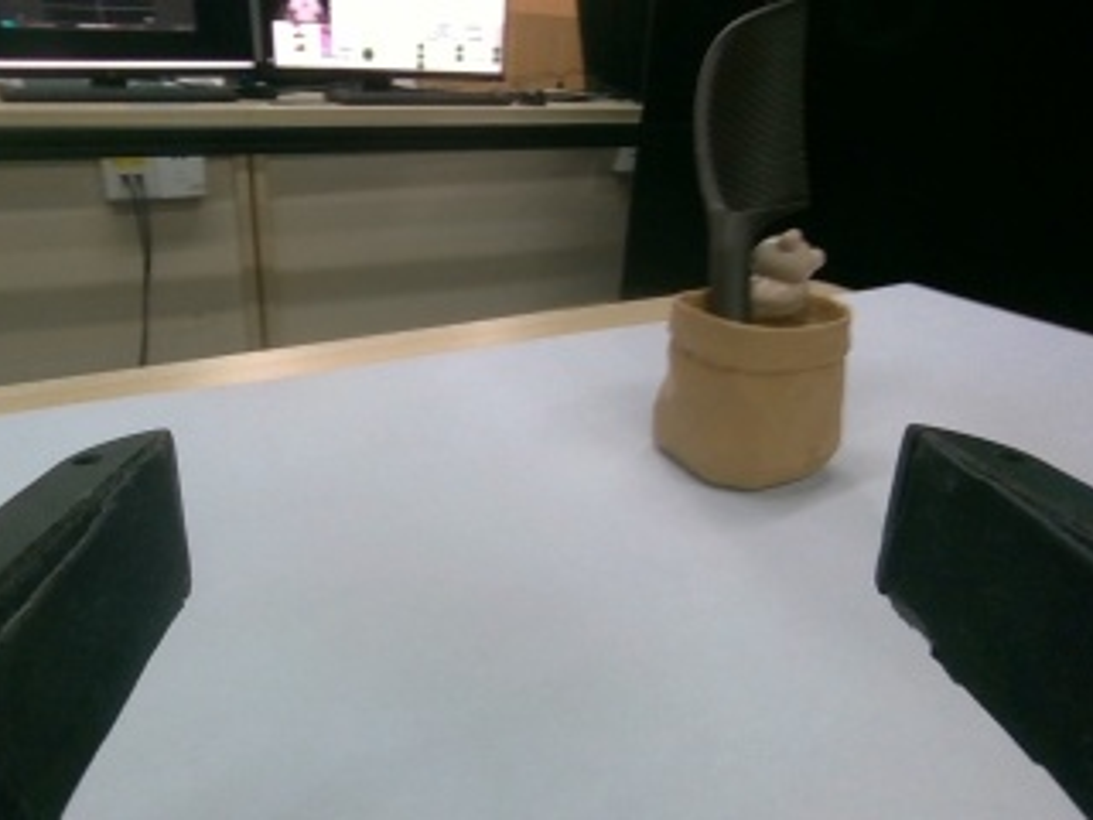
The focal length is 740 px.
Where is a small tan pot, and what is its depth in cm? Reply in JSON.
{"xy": [753, 394], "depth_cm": 30.6}
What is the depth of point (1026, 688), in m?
0.067
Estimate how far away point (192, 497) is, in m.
0.310
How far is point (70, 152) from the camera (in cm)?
122.1
